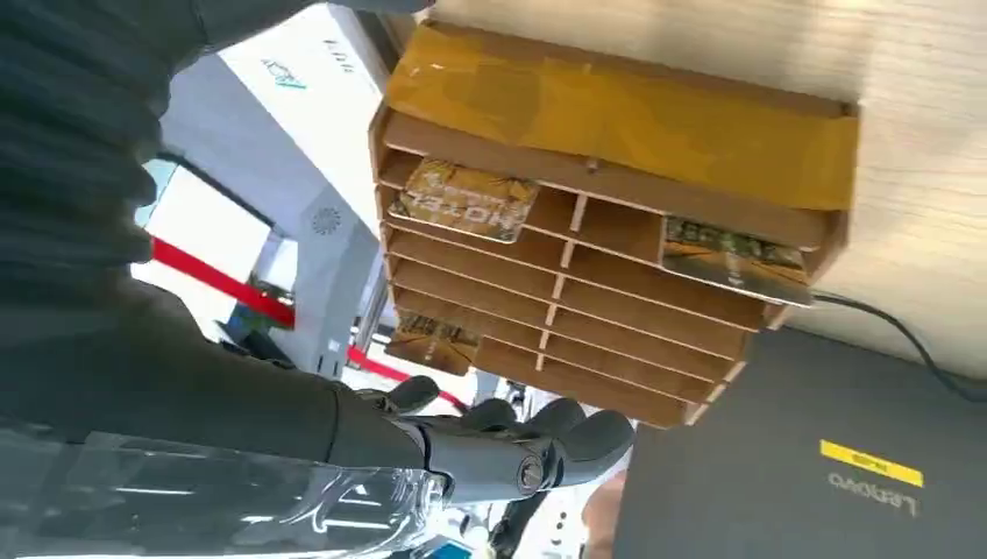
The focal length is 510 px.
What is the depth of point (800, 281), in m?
0.188
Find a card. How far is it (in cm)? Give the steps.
Pixel: (755, 267)
Edge pixels: (661, 242), (808, 281)
Size in pixels = √((808 - 661)² + (281 - 242)²) = 152 px
Physical size ≈ 5.5 cm
Distance from the camera = focal length × physical size / size in pixels = 510 × 5.5 / 152 = 18.5 cm
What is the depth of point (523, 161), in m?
0.226
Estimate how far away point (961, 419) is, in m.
0.417
